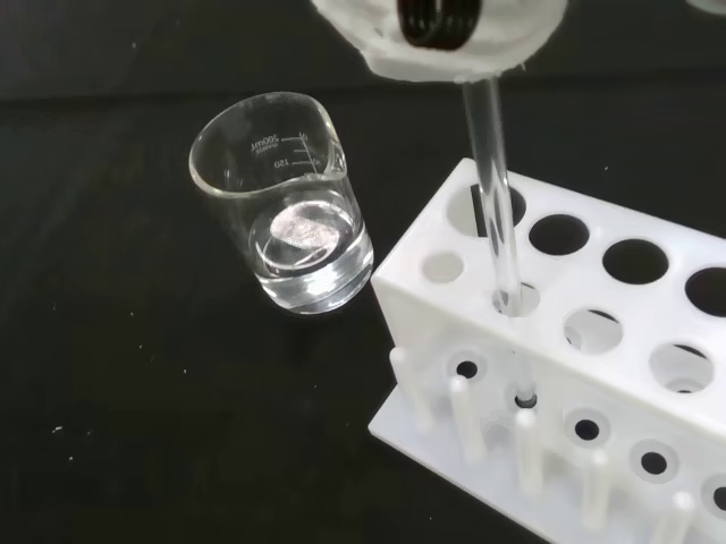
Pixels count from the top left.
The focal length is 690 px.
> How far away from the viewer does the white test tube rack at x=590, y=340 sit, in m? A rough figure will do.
0.25 m
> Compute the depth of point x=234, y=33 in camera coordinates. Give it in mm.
560 mm
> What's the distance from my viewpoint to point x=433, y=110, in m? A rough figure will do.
0.45 m
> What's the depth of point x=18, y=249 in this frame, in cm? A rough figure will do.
46 cm
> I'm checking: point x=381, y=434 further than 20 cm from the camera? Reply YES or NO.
YES
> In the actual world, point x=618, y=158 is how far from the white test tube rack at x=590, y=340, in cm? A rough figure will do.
18 cm
